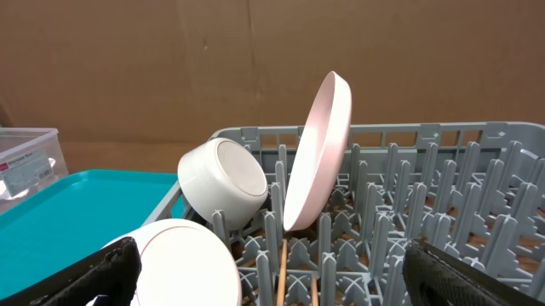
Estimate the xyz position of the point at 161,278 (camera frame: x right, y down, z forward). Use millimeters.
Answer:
(-71, 83, 180)

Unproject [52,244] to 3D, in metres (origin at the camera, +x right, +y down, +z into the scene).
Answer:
(-0.301, 0.129, 0.379)

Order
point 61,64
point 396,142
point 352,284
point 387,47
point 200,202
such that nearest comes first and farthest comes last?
point 352,284 → point 200,202 → point 396,142 → point 387,47 → point 61,64

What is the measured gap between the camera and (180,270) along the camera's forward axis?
193mm

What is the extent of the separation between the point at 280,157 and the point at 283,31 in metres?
0.276

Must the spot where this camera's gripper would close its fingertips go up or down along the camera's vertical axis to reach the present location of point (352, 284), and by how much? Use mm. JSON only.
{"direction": "down", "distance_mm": 89}

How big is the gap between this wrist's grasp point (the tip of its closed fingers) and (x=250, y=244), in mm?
234

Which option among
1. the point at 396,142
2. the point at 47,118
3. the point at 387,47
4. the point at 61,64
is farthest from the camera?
the point at 47,118

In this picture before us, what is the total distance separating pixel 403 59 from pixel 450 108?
135mm

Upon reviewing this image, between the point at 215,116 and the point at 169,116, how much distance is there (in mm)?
119

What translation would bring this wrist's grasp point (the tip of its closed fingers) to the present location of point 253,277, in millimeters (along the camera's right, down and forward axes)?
(-17, 95, 188)

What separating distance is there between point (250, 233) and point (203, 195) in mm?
99

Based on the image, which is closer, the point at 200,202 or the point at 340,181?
the point at 200,202

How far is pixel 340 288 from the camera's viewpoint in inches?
10.89

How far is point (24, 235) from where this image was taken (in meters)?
0.400

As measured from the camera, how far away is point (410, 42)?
50.3 centimetres

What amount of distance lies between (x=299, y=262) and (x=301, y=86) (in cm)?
37.4

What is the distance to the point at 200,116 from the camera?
2.163ft

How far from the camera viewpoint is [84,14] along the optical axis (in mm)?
611

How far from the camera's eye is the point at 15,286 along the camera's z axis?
0.318 meters

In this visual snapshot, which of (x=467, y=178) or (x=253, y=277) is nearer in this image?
(x=253, y=277)

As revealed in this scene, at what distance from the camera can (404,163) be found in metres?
0.333

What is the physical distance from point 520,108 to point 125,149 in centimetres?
85.2

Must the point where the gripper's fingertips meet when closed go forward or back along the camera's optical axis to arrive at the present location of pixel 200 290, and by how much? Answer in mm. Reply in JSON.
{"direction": "forward", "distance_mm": 99}

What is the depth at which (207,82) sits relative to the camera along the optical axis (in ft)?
2.031

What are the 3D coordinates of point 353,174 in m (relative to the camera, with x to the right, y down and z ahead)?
(0.125, 0.034, 0.413)

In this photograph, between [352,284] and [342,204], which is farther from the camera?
[342,204]
